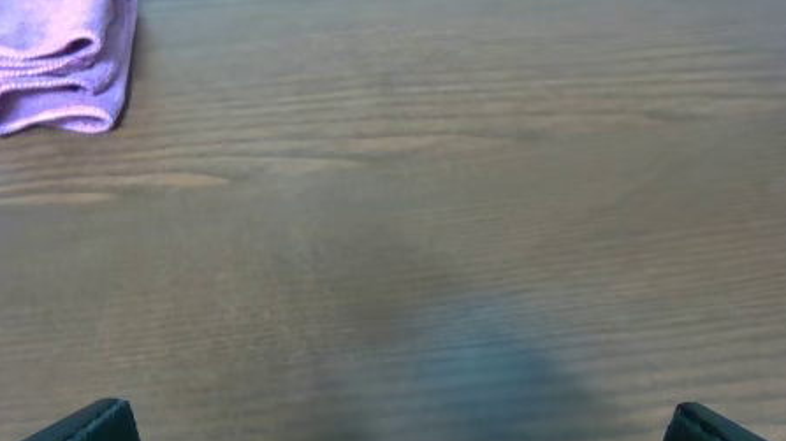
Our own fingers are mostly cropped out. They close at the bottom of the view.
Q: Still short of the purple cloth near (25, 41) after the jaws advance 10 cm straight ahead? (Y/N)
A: Y
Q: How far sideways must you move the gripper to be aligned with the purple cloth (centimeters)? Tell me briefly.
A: Approximately 21.5 cm left.
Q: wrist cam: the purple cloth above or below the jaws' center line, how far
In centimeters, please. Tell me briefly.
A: A correction of 2.6 cm up.
